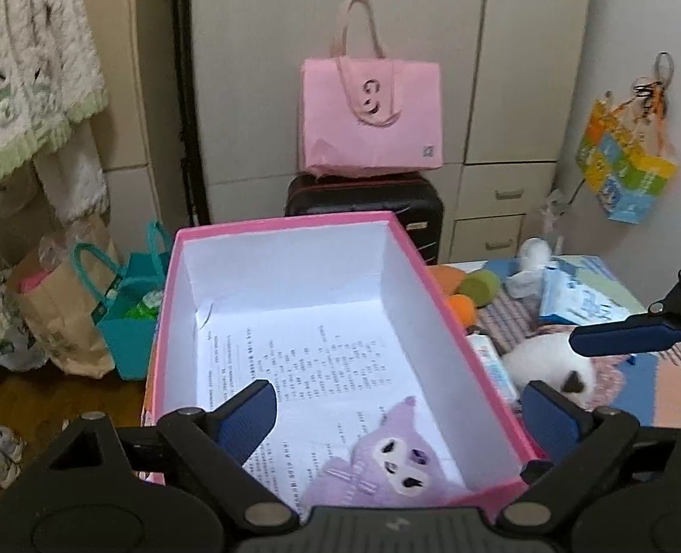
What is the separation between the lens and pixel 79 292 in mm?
913

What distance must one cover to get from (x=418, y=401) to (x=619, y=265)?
0.948 metres

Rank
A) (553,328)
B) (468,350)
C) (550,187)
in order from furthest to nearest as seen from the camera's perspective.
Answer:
(550,187) → (553,328) → (468,350)

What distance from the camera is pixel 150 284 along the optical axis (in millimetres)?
1007

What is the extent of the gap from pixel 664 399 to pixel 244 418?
43.0cm

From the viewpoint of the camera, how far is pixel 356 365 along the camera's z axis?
400mm

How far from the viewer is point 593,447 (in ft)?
0.238

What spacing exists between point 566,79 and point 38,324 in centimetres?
154.2

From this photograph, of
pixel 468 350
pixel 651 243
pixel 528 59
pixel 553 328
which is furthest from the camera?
pixel 528 59

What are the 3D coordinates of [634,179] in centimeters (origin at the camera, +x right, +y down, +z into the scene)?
(63.6, -22.0, 79.7)

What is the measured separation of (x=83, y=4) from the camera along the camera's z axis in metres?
0.736

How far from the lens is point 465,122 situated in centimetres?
110.1

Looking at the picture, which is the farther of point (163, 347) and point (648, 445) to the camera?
point (163, 347)

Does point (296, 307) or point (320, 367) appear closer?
point (320, 367)

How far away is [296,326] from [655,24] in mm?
1072

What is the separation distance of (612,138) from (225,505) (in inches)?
42.89

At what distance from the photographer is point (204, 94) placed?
92.3cm

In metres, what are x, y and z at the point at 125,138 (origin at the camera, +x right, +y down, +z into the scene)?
(-0.582, -0.362, 1.041)

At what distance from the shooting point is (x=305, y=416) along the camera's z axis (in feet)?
1.156

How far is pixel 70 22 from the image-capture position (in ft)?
2.329

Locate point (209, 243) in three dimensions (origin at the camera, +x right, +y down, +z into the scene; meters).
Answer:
(-0.121, -0.030, 0.395)

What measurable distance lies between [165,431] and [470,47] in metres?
1.132

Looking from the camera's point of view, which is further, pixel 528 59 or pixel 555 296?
pixel 528 59
